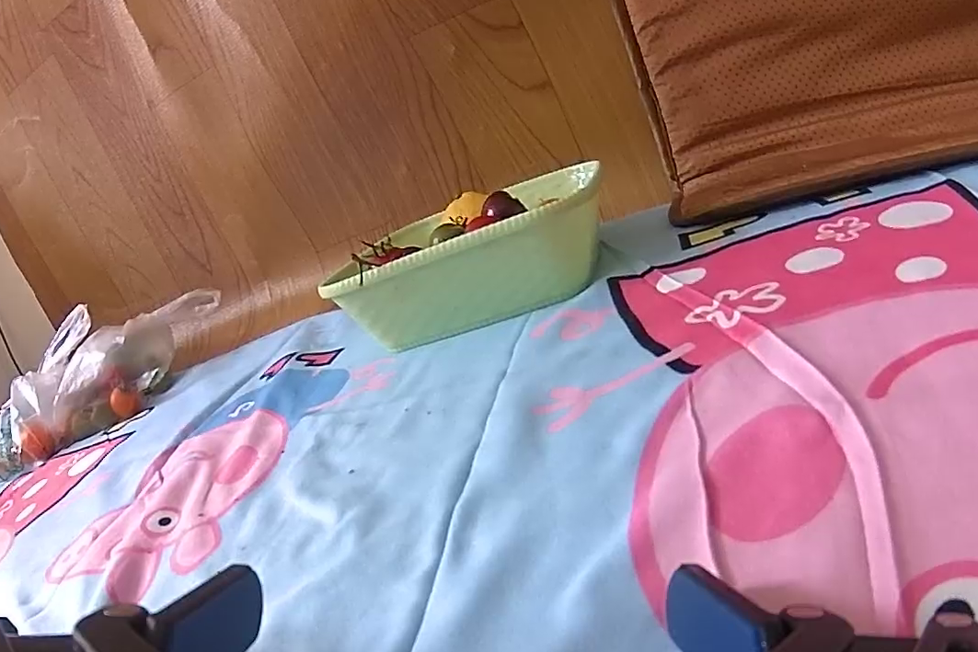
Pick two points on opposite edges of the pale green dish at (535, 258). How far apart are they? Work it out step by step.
Physical span ≈ 15.2 cm
Opposite edges: (342, 307), (598, 222)
Apparent span = sqrt((598 - 342)^2 + (307 - 222)^2) = 270 px
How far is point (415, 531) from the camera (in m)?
0.227
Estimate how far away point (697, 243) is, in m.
0.361
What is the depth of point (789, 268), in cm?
27.7
